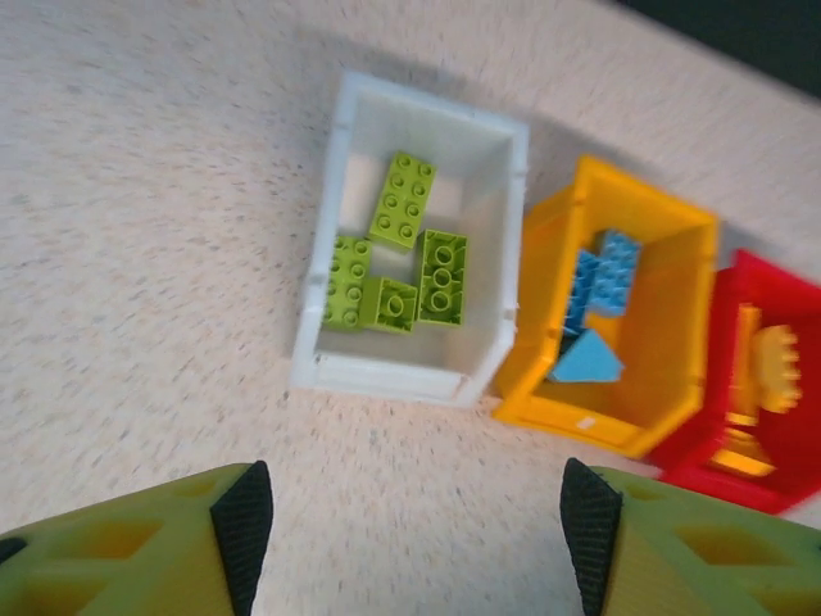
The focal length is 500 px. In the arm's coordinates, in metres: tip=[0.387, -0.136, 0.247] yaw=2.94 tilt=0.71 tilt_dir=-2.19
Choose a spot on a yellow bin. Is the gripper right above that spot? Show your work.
Yellow bin: at (579, 417)
Going straight down, the gripper lands at: (294, 417)
Offset right in the image ≈ 0.185 m
Offset up in the image ≈ 0.001 m
Image right, in the arm's axes = (cos(yaw), sin(yaw)) = (cos(2.94), sin(2.94)) = (-0.980, 0.200)
Image up, in the arm's axes = (-sin(yaw), cos(yaw)) = (-0.200, -0.980)
Move = offset right × image right + offset up × image up = 0.185 × (-0.980, 0.200) + 0.001 × (-0.200, -0.980) = (-0.181, 0.036) m
Goal = tip + move = (0.387, -0.136) + (-0.181, 0.036) = (0.206, -0.100) m
Distance to move = √((-0.181)² + 0.036²) = 0.185 m
Lined up (within 0.02 m)? 0.185 ≥ 0.02, so no
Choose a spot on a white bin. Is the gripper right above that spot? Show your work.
White bin: at (425, 381)
Going straight down, the gripper lands at: (294, 417)
Offset right in the image ≈ 0.075 m
Offset up in the image ≈ 0.023 m
Image right, in the arm's axes = (cos(yaw), sin(yaw)) = (cos(2.94), sin(2.94)) = (-0.980, 0.200)
Image up, in the arm's axes = (-sin(yaw), cos(yaw)) = (-0.200, -0.980)
Move = offset right × image right + offset up × image up = 0.075 × (-0.980, 0.200) + 0.023 × (-0.200, -0.980) = (-0.078, -0.008) m
Goal = tip + move = (0.387, -0.136) + (-0.078, -0.008) = (0.309, -0.144) m
Distance to move = √((-0.078)² + (-0.008)²) = 0.078 m
Lined up (within 0.02 m)? 0.078 ≥ 0.02, so no
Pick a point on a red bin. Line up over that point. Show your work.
Red bin: at (769, 272)
Going straight down, the gripper lands at: (294, 417)
Offset right in the image ≈ 0.328 m
Offset up in the image ≈ 0.105 m
Image right, in the arm's axes = (cos(yaw), sin(yaw)) = (cos(2.94), sin(2.94)) = (-0.980, 0.200)
Image up, in the arm's axes = (-sin(yaw), cos(yaw)) = (-0.200, -0.980)
Move = offset right × image right + offset up × image up = 0.328 × (-0.980, 0.200) + 0.105 × (-0.200, -0.980) = (-0.342, -0.037) m
Goal = tip + move = (0.387, -0.136) + (-0.342, -0.037) = (0.045, -0.173) m
Distance to move = √((-0.342)² + (-0.037)²) = 0.344 m
Lined up before the move (within 0.02 m)? 0.344 ≥ 0.02, so no
